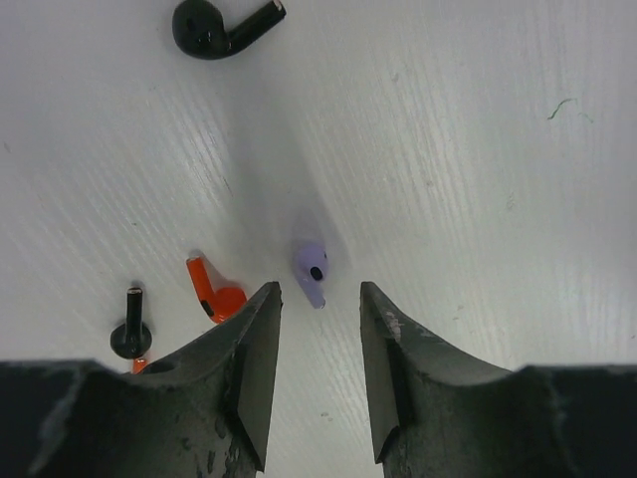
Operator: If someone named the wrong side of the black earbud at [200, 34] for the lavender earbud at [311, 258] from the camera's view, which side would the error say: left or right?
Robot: left
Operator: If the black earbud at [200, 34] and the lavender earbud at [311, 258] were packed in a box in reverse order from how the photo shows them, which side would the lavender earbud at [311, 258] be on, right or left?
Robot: left
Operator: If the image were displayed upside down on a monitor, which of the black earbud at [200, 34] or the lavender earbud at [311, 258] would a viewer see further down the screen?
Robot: the black earbud
